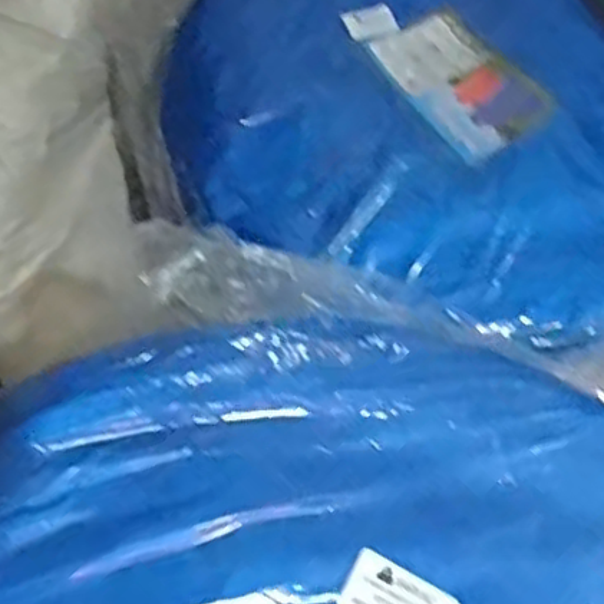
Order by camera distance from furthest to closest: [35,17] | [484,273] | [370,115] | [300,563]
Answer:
[35,17]
[370,115]
[484,273]
[300,563]

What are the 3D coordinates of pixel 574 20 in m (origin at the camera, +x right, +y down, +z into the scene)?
(0.283, -0.292, 0.898)

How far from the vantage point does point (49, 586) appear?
36.2cm

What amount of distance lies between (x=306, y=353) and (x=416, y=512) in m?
0.096

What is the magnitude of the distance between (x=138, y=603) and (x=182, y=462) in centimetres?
6.5

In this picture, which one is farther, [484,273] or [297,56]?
[297,56]

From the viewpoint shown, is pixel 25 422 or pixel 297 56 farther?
pixel 297 56

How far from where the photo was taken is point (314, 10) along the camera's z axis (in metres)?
0.865

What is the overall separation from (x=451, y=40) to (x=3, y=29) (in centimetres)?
46.2

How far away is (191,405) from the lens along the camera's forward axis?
41.1cm

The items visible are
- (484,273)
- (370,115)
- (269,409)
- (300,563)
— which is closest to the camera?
(300,563)

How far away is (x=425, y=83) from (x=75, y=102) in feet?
1.239

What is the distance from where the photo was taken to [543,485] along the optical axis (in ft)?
1.398

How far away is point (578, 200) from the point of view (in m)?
0.746

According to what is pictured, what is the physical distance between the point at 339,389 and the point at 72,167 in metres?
0.638

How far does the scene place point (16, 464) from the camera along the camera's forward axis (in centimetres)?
38.7

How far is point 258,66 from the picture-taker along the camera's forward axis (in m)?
0.809

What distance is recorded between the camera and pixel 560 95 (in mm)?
819

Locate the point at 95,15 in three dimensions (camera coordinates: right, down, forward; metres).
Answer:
(-0.223, -0.310, 0.966)

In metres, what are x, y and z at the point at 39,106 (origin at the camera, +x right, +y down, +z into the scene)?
(-0.262, -0.195, 0.893)

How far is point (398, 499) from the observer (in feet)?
1.323

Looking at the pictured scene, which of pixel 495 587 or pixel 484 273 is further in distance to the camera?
pixel 484 273

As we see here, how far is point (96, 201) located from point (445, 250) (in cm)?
43.8
